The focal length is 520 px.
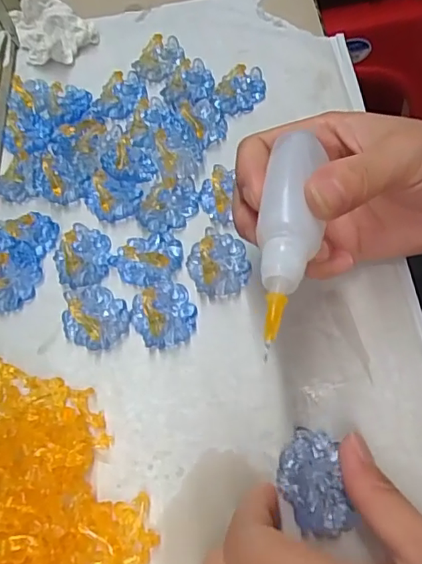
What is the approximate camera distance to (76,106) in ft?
1.085

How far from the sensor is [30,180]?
30.9 cm

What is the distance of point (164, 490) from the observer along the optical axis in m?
0.220

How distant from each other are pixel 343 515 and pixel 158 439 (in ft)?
0.268

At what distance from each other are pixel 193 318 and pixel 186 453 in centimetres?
6.3

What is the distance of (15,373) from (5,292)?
0.150ft

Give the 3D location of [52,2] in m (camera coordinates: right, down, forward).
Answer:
(-0.114, -0.202, 0.374)

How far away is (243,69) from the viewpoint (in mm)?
315

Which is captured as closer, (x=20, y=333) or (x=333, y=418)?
(x=333, y=418)

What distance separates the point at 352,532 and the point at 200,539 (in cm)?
6.0

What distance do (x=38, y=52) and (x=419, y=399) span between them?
12.95 inches

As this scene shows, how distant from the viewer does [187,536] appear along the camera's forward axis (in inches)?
8.26

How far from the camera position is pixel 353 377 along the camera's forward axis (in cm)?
23.1

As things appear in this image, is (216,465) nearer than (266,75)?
Yes

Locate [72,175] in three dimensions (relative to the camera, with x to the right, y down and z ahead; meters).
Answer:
(-0.081, -0.063, 0.306)

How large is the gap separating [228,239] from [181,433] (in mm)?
101

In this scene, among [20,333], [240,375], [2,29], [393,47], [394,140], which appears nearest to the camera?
[394,140]

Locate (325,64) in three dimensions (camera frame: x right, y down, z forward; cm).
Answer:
(7.1, -13.4, 31.9)

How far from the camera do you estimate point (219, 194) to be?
0.913 ft

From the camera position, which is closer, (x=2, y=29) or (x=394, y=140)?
(x=394, y=140)

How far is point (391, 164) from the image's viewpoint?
0.195 metres

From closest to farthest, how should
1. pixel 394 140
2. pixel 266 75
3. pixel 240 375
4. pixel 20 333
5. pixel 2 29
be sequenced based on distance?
1. pixel 394 140
2. pixel 240 375
3. pixel 20 333
4. pixel 266 75
5. pixel 2 29

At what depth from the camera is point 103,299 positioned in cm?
26.7
